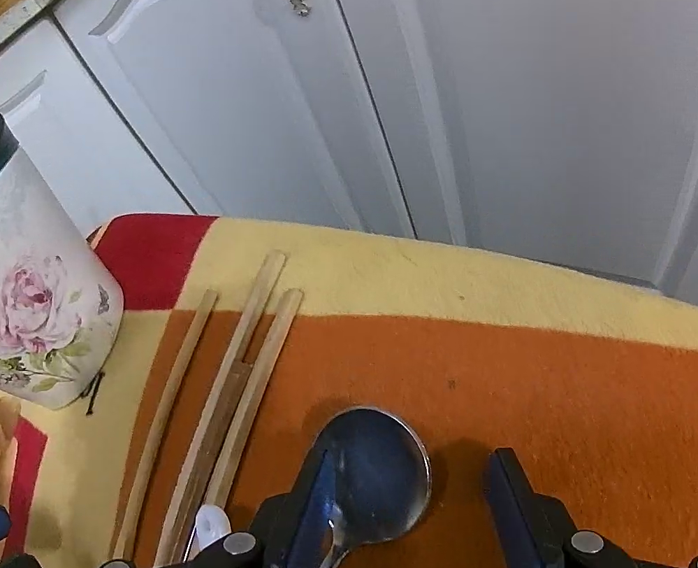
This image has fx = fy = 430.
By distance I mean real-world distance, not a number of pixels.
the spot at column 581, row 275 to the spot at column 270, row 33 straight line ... 432 mm
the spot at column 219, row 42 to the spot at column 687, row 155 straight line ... 530 mm
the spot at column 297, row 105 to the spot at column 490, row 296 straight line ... 437 mm
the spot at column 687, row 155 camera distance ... 320 mm
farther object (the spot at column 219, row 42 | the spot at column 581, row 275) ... the spot at column 219, row 42
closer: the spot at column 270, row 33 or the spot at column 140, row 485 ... the spot at column 140, row 485
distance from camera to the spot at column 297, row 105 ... 503 mm
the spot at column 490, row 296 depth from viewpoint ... 149 mm
